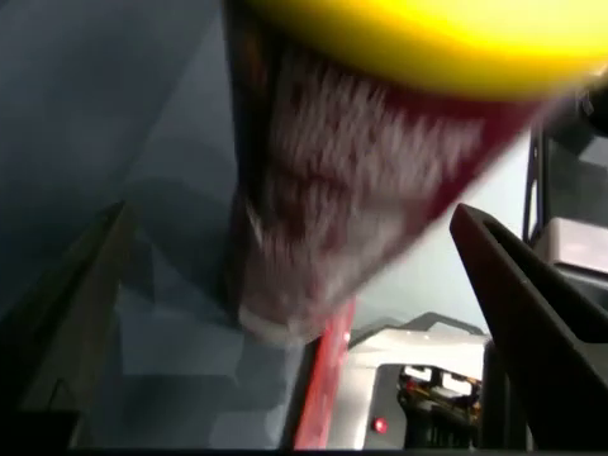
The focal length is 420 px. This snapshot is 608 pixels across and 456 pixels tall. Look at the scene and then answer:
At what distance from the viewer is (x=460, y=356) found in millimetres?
1030

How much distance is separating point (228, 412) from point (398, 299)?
1084 millimetres

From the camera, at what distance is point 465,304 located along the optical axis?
1249 mm

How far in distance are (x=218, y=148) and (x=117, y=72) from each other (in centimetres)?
9.9

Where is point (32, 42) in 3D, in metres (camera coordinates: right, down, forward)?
(-0.200, -0.137, 0.290)

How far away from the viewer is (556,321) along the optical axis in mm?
91

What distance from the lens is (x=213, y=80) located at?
30.0 cm

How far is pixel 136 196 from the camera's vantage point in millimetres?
249

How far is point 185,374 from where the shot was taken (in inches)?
8.38

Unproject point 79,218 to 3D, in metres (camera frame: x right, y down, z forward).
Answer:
(-0.134, -0.006, 0.236)

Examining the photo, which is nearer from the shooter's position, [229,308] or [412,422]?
[229,308]

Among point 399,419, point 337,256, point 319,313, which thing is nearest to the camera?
point 337,256

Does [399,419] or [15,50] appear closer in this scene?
[15,50]

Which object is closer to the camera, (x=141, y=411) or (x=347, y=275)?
(x=347, y=275)

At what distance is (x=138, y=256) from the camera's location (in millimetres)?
234

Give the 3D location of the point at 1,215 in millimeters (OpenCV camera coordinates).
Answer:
(-177, -7, 228)

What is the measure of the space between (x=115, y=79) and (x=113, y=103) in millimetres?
22

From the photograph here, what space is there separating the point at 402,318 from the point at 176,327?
3.515 ft

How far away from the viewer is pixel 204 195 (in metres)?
0.258

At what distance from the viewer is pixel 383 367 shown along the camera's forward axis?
3.179 ft

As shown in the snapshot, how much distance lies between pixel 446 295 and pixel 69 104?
3.893 ft

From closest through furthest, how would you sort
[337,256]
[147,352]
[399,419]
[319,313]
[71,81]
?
[337,256]
[319,313]
[147,352]
[71,81]
[399,419]

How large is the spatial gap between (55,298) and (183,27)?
0.974ft
